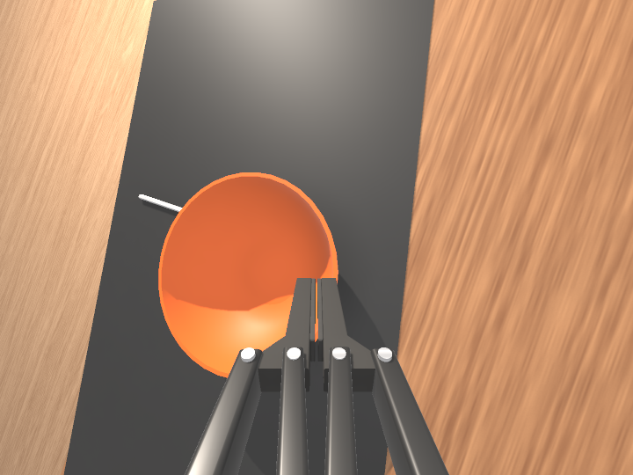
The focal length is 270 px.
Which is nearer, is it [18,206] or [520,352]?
[520,352]

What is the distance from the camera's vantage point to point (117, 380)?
29.1 cm

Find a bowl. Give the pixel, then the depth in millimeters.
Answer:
(240, 266), 256 millimeters

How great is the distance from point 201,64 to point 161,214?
0.174 m

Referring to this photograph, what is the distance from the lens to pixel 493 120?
209 mm

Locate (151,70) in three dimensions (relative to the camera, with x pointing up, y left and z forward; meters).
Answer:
(0.202, 0.200, 0.329)

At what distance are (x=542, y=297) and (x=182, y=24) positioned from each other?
0.452m

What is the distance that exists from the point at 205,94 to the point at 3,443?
102.49 inches

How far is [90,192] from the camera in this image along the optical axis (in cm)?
163.8

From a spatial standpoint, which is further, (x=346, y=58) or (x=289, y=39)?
(x=289, y=39)

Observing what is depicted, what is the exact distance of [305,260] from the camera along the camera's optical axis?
0.774 ft

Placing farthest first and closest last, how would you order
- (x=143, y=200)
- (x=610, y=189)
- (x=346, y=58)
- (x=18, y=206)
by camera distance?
1. (x=18, y=206)
2. (x=143, y=200)
3. (x=346, y=58)
4. (x=610, y=189)

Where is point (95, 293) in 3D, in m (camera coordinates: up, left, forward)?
(-0.315, 1.249, 1.532)

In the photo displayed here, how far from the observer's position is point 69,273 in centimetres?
161.5

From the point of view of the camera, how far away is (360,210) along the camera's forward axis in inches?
9.11

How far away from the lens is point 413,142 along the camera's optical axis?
0.735 ft

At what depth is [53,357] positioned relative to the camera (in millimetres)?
1577

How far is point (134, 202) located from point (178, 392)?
211 mm
